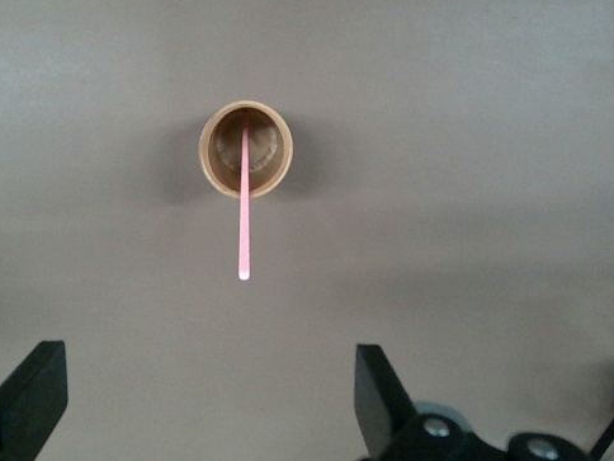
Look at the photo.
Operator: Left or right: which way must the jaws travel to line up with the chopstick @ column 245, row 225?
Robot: right
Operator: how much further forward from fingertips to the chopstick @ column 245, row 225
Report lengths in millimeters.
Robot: 230 millimeters
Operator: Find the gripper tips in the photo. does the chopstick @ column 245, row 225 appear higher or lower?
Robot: higher
